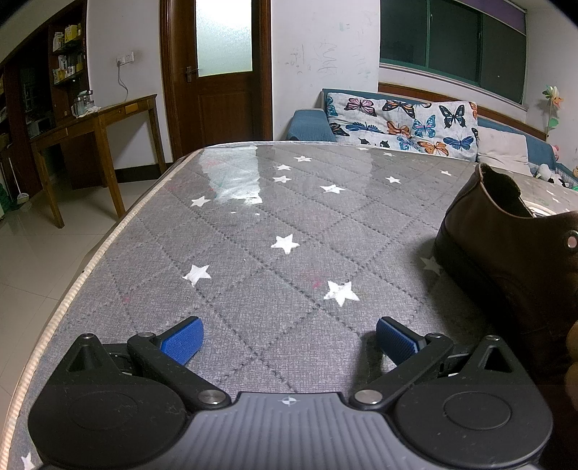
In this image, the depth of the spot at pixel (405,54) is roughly 6.3 ft.
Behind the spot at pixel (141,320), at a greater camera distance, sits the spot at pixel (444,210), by 0.4 ft.
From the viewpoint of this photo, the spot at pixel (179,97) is 5.8 ft away.
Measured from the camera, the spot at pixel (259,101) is 6.2 ft away.
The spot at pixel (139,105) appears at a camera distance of 4.9 ft.
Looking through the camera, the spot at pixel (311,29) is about 4.6 ft away.
